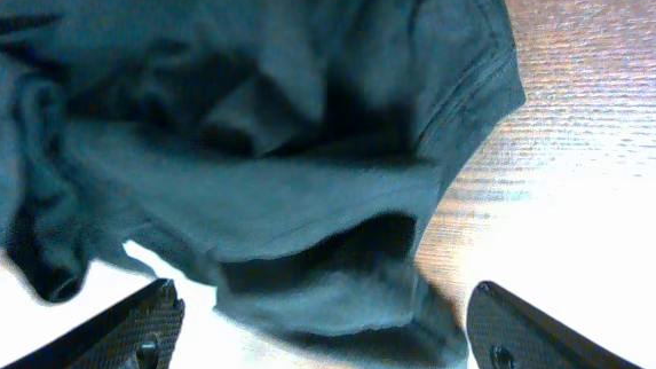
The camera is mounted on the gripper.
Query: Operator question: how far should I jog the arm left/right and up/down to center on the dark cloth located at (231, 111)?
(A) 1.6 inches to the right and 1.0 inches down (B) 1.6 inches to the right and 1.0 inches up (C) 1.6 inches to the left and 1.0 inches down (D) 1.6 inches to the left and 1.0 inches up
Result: (D) 1.6 inches to the left and 1.0 inches up
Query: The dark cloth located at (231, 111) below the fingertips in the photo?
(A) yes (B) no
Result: (B) no
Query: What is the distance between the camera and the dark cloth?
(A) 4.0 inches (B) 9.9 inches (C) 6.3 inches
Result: (C) 6.3 inches
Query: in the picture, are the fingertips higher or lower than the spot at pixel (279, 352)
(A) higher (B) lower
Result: (A) higher
